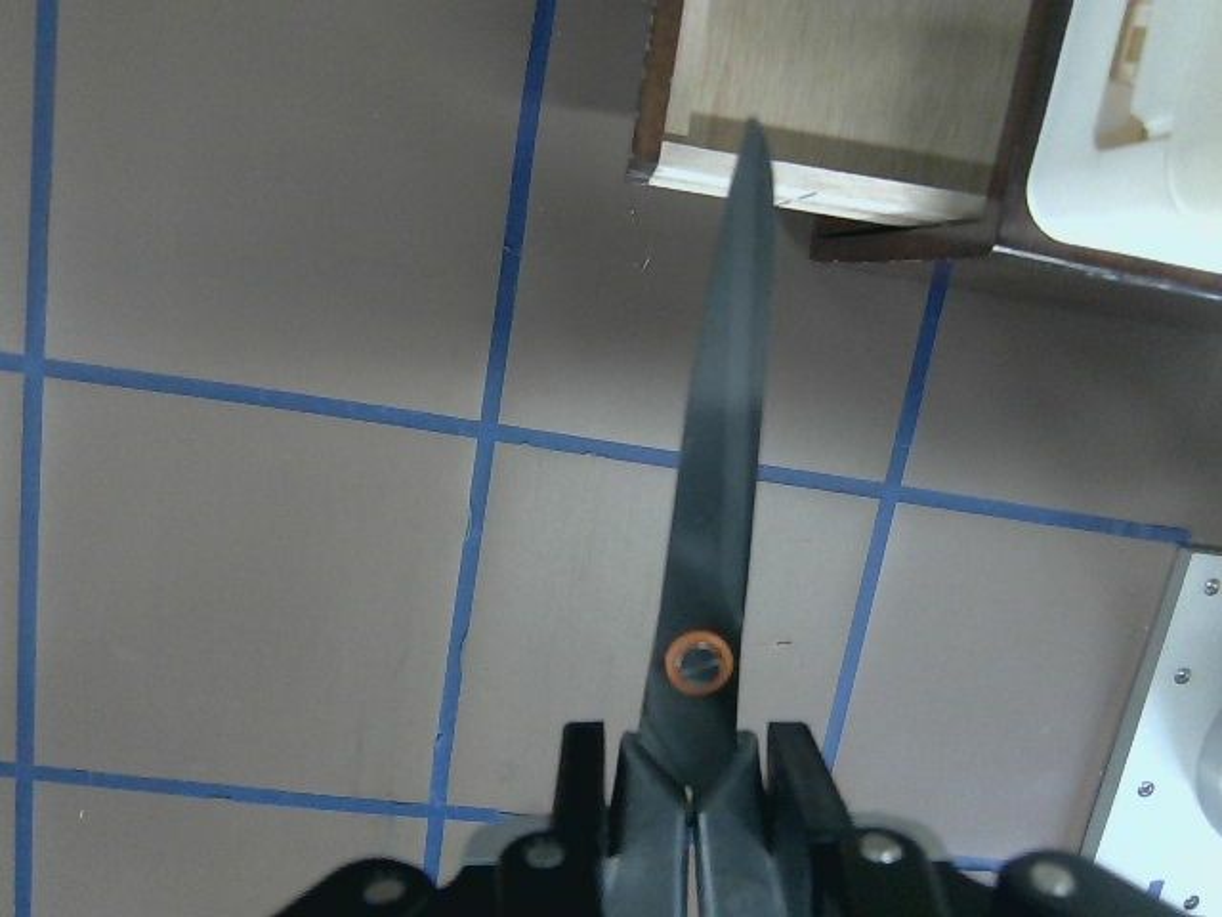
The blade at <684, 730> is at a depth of 14.4 centimeters.
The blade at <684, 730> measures 1.2 centimeters across.
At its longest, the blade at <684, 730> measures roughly 9.6 centimeters.
